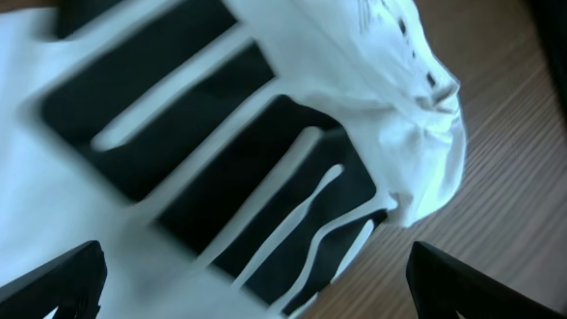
> remaining TCP advance to the white garment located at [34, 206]?
Approx. 4.9 centimetres.
> Which direction and how far sideways to align the fingertips with the white garment?
Left 10.7 centimetres.
